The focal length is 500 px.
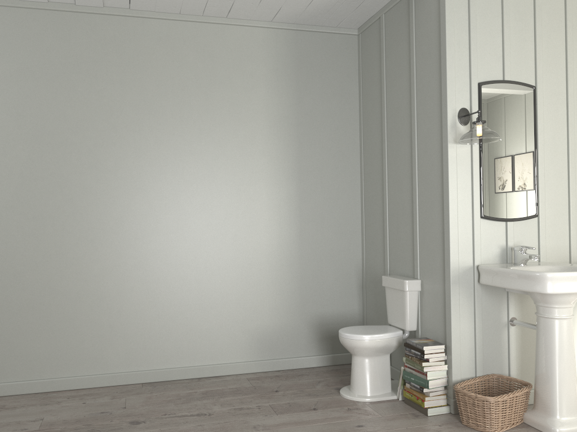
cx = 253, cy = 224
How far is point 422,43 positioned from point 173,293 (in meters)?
2.48

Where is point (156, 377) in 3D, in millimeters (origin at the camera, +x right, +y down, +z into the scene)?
(-724, 1149, 3723)

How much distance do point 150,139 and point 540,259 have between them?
2.79 metres

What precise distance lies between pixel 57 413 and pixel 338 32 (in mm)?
3513

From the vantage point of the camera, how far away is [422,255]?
3306 mm

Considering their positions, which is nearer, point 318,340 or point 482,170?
point 482,170

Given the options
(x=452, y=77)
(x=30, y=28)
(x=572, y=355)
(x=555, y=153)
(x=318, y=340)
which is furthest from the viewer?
(x=318, y=340)

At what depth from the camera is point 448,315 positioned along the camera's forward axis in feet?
9.96

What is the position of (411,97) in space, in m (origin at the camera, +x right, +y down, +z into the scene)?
(1.07, -0.86, 3.38)

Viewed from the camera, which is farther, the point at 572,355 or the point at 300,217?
the point at 300,217

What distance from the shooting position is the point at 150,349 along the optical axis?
3728 mm

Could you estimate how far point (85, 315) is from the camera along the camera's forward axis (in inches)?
142

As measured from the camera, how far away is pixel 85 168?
3.62 meters

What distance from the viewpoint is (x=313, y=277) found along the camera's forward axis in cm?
405

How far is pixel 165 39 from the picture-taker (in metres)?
3.76

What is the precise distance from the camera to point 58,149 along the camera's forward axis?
3577mm

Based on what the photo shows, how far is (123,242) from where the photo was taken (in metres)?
3.68

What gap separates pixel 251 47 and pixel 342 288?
6.80ft

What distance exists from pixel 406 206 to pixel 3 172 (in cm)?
283

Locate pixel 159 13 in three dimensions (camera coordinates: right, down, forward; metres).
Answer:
(-0.71, -1.58, 3.74)

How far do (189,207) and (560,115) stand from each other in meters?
2.61

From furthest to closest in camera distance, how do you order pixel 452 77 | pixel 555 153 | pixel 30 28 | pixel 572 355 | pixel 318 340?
pixel 318 340 > pixel 30 28 > pixel 555 153 > pixel 452 77 > pixel 572 355

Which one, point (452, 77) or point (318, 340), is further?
point (318, 340)
